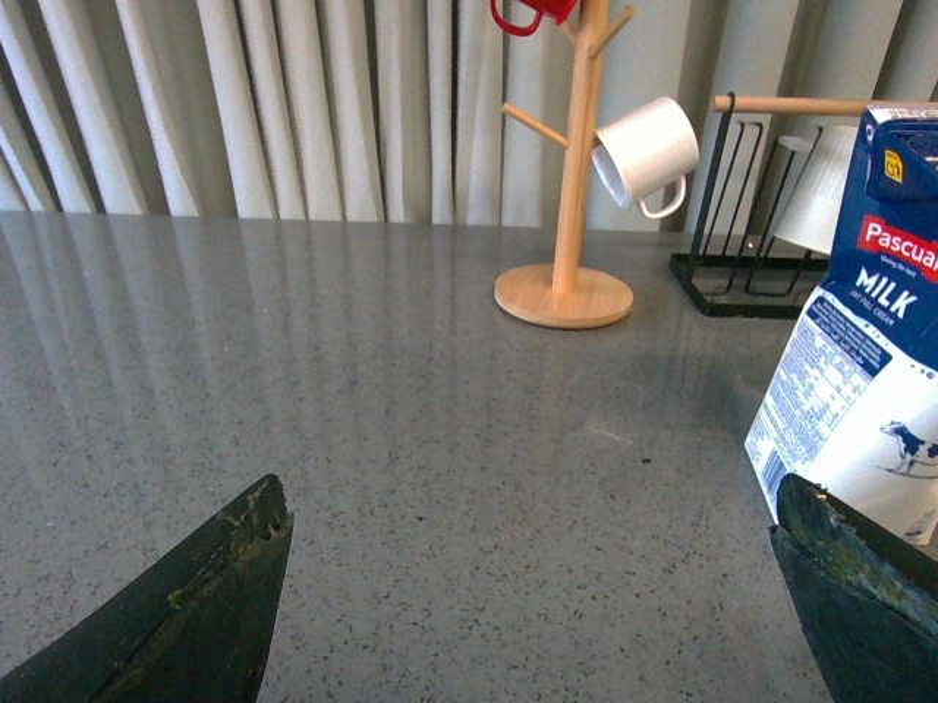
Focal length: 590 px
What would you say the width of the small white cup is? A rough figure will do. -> Looks like 8cm.
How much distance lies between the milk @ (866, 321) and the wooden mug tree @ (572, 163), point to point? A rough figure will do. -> Just about 27cm.
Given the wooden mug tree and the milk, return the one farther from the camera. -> the wooden mug tree
